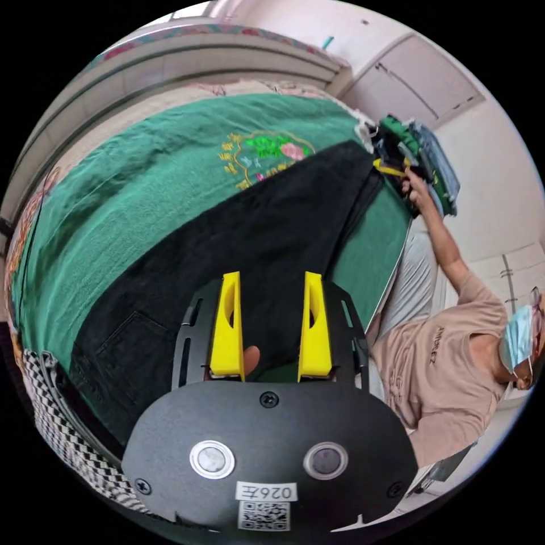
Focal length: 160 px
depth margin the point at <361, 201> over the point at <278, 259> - 13 centimetres
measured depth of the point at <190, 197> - 25 centimetres
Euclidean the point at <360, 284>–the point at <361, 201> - 26 centimetres
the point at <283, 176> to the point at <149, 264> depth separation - 12 centimetres
